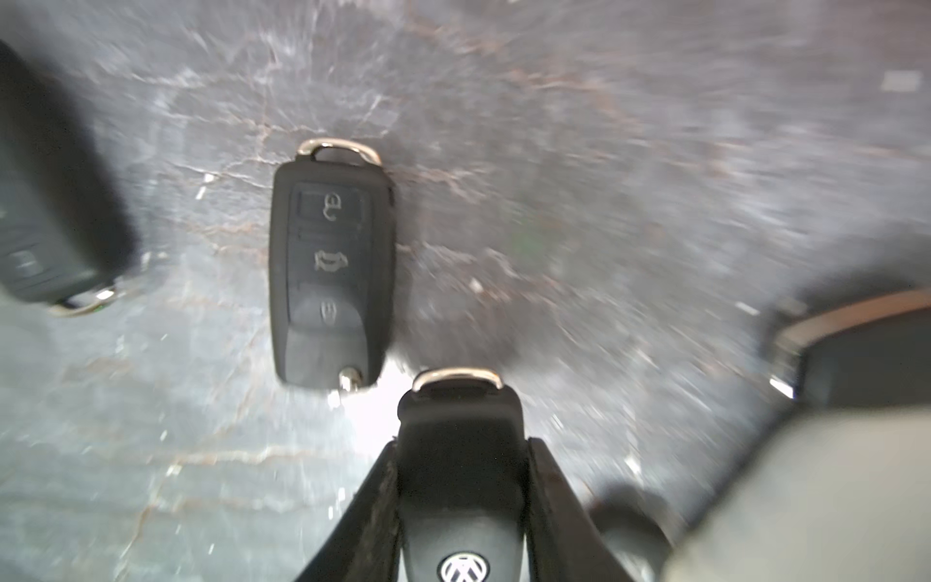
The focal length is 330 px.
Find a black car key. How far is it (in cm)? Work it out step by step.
Pixel: (331, 241)
Endpoints: (269, 264), (394, 264)
Apparent span = 394 - 269 = 125 px
True span: about 3.4 cm
Distance from the camera = focal length * true span / apparent span = 330 * 3.4 / 125 = 9.0 cm
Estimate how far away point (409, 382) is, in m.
0.118
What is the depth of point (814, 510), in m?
0.099
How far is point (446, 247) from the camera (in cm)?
10.7
